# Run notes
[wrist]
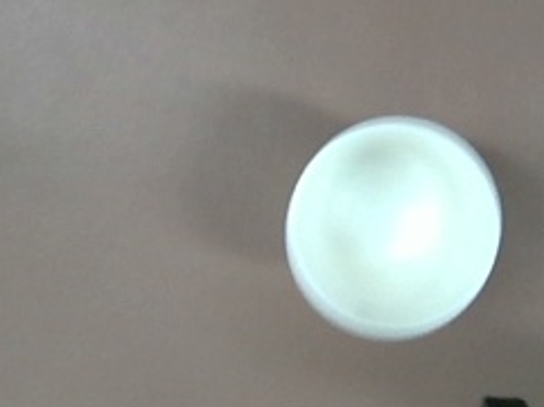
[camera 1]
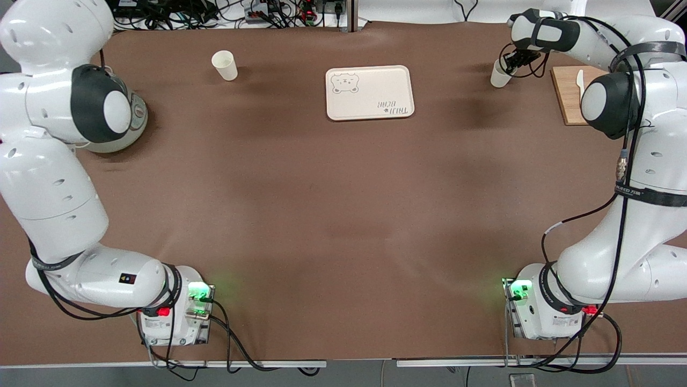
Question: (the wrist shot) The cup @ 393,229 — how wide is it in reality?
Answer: Approximately 0.081 meters.

